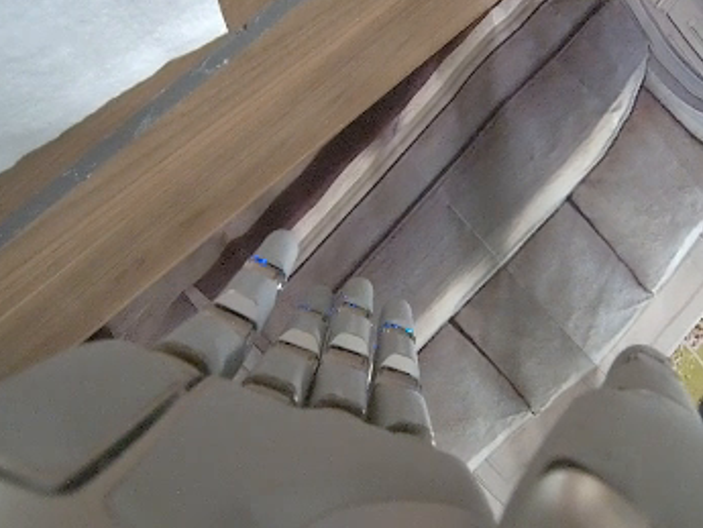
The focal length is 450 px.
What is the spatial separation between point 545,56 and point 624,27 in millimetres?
105

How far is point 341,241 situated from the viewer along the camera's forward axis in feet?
1.873

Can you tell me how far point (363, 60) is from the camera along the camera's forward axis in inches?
16.48

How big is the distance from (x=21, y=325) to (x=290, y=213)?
0.272 m

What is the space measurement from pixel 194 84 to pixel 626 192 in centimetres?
48.2

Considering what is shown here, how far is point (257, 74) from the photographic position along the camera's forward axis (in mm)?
320

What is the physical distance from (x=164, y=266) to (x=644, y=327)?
1.803ft

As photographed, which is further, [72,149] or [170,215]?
[170,215]

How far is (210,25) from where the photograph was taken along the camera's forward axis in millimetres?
248

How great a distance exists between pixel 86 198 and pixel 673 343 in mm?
602

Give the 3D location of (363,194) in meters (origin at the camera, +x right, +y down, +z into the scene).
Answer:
(0.019, -0.077, 0.570)

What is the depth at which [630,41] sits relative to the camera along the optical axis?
1.760ft

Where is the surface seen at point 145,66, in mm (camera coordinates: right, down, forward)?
(-94, -85, 241)

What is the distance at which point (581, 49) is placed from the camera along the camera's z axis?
1.768ft

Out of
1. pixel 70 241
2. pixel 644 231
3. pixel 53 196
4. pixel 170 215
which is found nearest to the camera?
pixel 53 196

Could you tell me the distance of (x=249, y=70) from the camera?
1.011 ft

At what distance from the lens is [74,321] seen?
451mm

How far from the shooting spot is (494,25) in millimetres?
554

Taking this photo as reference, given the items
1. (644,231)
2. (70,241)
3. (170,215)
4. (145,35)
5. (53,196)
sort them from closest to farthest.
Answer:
(145,35), (53,196), (70,241), (170,215), (644,231)

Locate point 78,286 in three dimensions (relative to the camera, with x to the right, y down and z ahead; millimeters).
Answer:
(-215, 19, 401)

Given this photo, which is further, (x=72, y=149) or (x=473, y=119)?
(x=473, y=119)

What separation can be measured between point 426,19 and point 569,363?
1.261 ft

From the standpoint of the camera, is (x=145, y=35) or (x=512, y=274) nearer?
(x=145, y=35)
